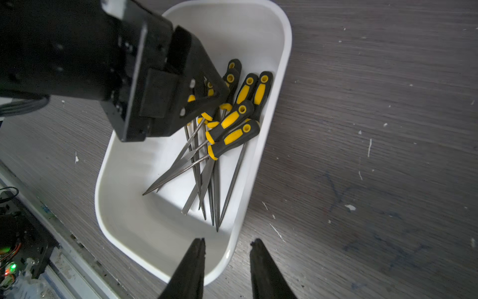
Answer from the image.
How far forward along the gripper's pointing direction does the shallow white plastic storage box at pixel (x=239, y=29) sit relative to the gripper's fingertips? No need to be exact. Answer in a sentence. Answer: Only counting the approach direction, the shallow white plastic storage box at pixel (x=239, y=29) is forward of the fingertip plane by 0.15 m.
